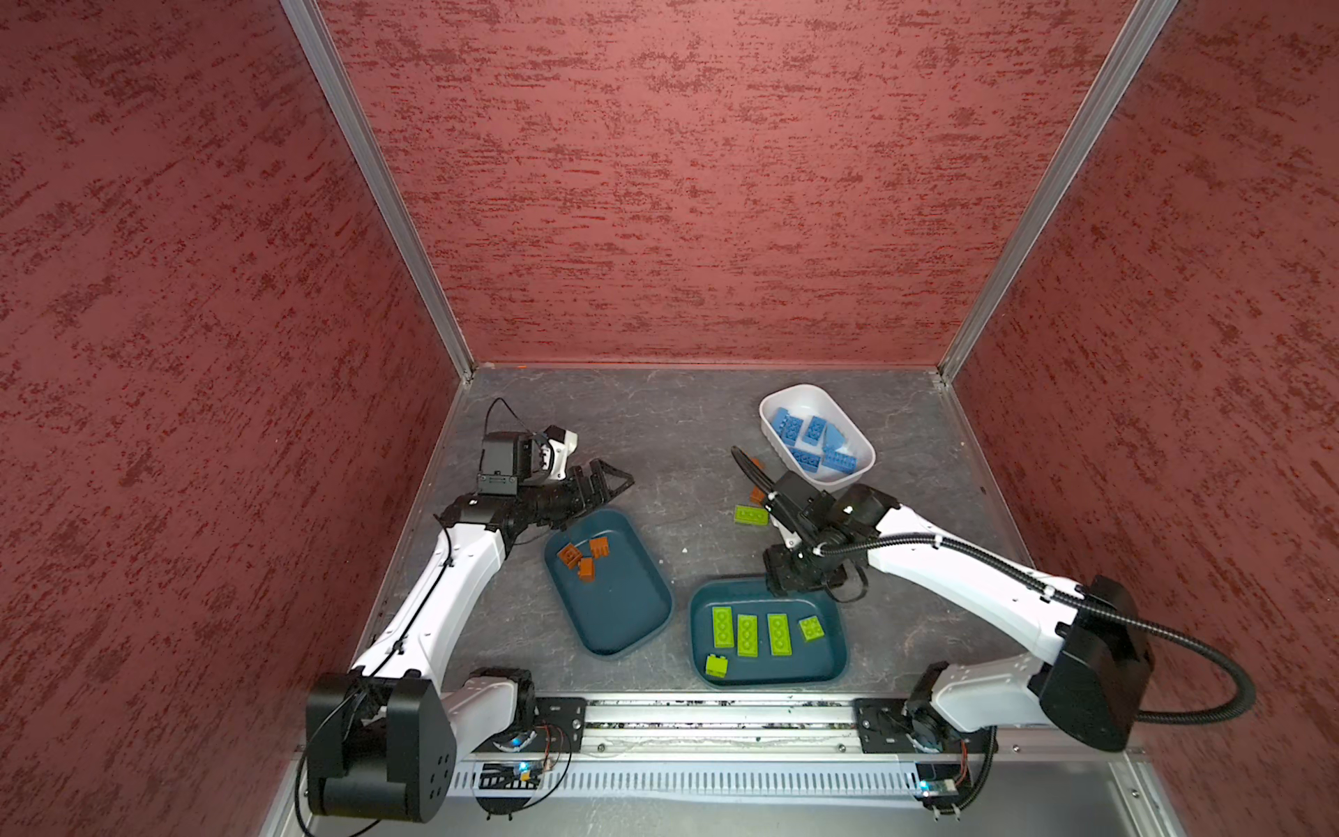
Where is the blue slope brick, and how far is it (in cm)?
(833, 438), 110.9 cm
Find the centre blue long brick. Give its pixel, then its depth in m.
(812, 433), 1.099 m
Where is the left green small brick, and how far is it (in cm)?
(715, 665), 78.3 cm
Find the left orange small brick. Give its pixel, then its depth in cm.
(572, 556), 90.4 cm
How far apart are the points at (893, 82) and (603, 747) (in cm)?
110.8
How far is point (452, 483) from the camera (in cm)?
103.3
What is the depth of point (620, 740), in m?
0.743
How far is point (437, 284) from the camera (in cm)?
110.2
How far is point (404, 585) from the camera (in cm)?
89.3
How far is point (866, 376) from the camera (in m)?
1.242
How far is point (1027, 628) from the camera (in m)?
0.453
